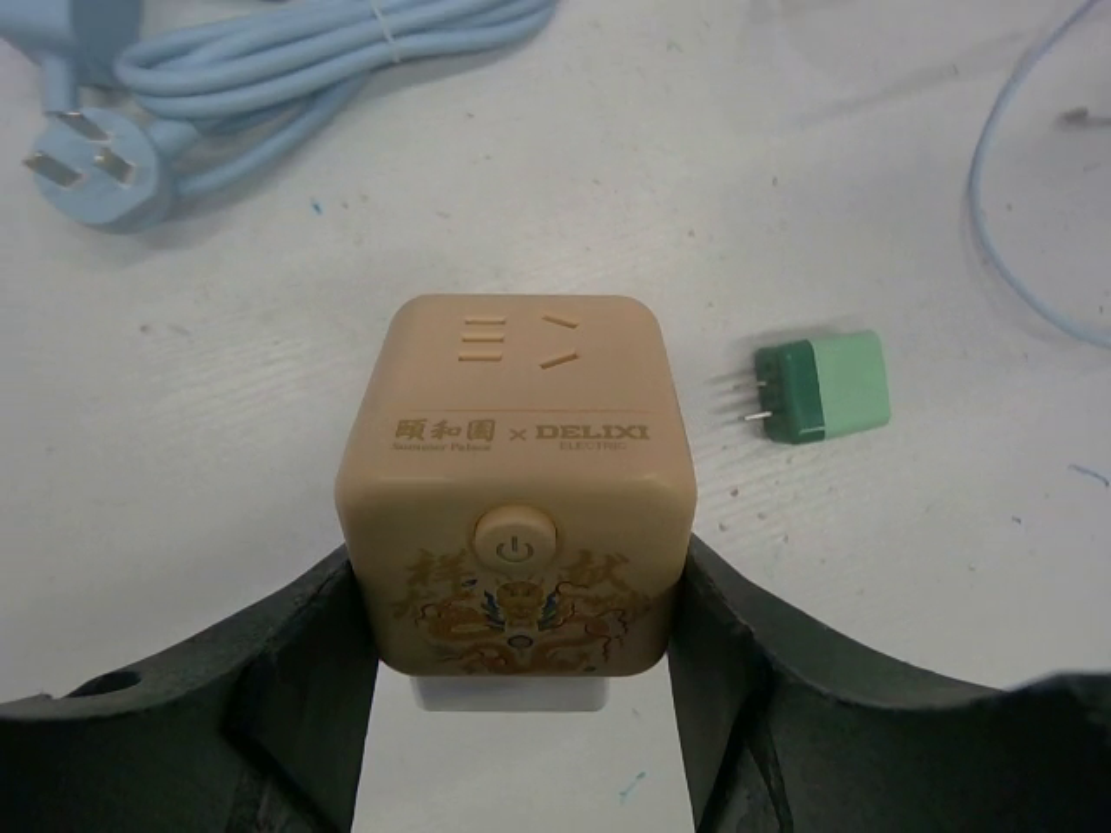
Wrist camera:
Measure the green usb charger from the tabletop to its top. roughly 27 millimeters
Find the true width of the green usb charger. roughly 49 millimeters
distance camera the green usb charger roughly 267 millimeters
